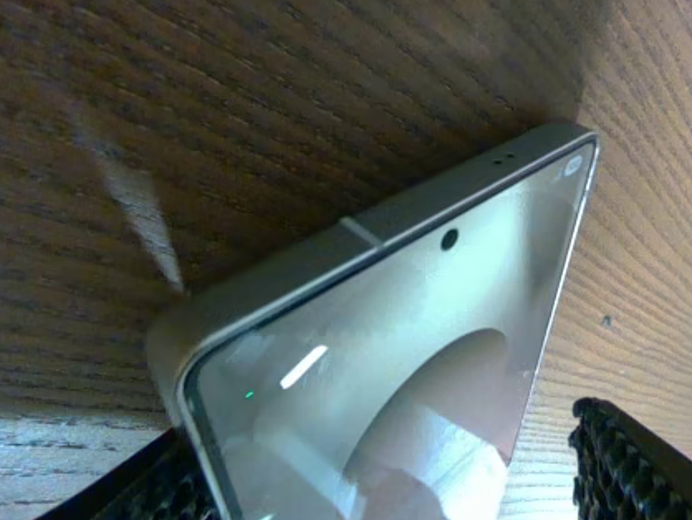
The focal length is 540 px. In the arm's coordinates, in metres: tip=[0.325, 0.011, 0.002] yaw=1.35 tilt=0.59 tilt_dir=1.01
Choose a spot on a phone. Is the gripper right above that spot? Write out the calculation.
Phone: pixel (398, 320)
Where the gripper would land: (396, 406)
Offset right in the image ≈ 0.000 m
Offset up in the image ≈ 0.022 m
Image right, in the arm's axes = (cos(yaw), sin(yaw)) = (cos(1.35), sin(1.35)) = (0.219, 0.976)
Image up, in the arm's axes = (-sin(yaw), cos(yaw)) = (-0.976, 0.219)
Move = offset right × image right + offset up × image up = 0.000 × (0.219, 0.976) + 0.022 × (-0.976, 0.219) = (-0.021, 0.005) m
New position = tip + move = (0.325, 0.011) + (-0.021, 0.005) = (0.304, 0.016) m
Distance to move = √((-0.021)² + 0.005²) = 0.022 m
Lined up (within 0.02 m)? 0.022 ≥ 0.02, so no
